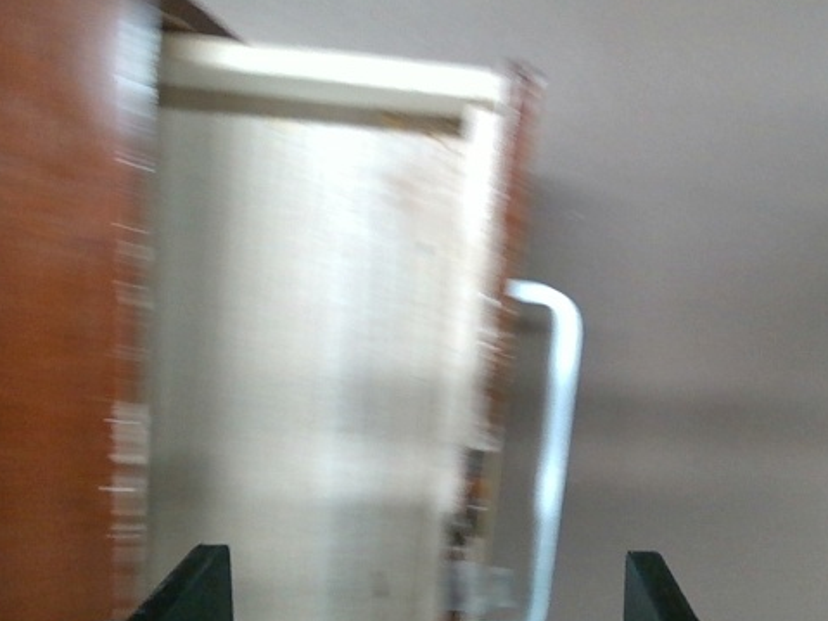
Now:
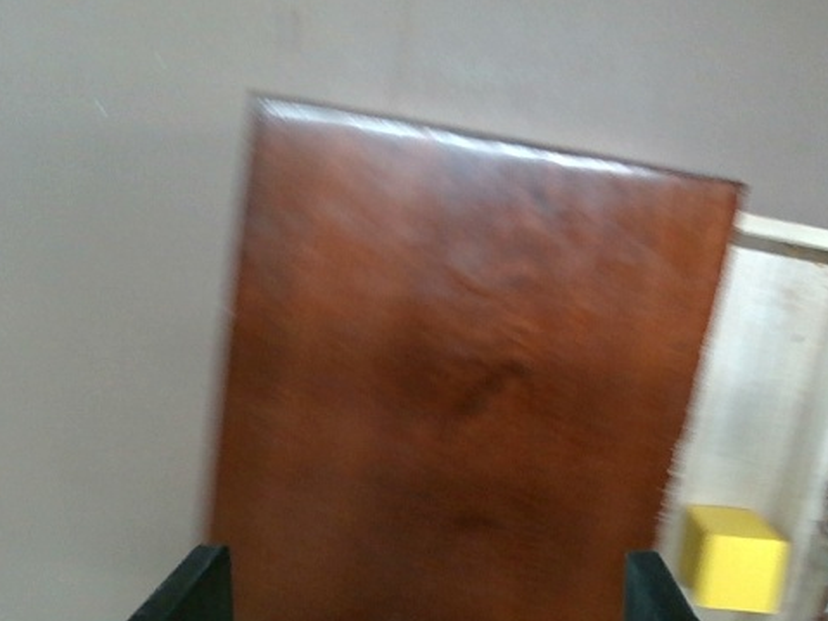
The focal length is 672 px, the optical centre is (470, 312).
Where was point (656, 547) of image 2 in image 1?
[122, 580]
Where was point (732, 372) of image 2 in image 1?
[337, 309]
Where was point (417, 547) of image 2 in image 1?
out of view
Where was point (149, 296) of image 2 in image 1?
out of view
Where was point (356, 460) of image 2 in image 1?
out of view
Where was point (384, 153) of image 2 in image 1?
out of view
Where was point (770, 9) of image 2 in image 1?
out of view
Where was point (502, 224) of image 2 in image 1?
out of view
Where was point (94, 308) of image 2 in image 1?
out of view
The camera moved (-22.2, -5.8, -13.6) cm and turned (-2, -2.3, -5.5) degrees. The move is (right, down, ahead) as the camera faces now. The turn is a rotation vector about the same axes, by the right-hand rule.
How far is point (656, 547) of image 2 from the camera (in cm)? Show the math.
Same point in image 1: (122, 580)
Lens distortion: small
Without the rotation = (122, 580) rotated by (2, 2.3, 5.5) degrees = (137, 516)
Shift in x = 137 − 656 = -519 px
Pixels from centre = 137 − 470 = -333 px
Depth = (focal length × move right − pixels from centre × move ahead) ÷ shift = (672 × (-22.2) − (-333) × (-13.6)) ÷ (-519) = (-14918.4 − 4528.8) ÷ (-519) = -19447.2 ÷ (-519) = 37.5 cm
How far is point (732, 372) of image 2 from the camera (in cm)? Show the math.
Same point in image 1: (337, 309)
Lens distortion: small
Without the rotation = (337, 309) rotated by (2, 2.3, 5.5) degrees = (367, 274)
Shift in x = 367 − 732 = -365 px
Pixels from centre = 367 − 470 = -103 px
Depth = (focal length × move right − pixels from centre × move ahead) ÷ shift = (672 × (-22.2) − (-103) × (-13.6)) ÷ (-365) = (-14918.4 − 1400.8) ÷ (-365) = -16319.2 ÷ (-365) = 44.7 cm
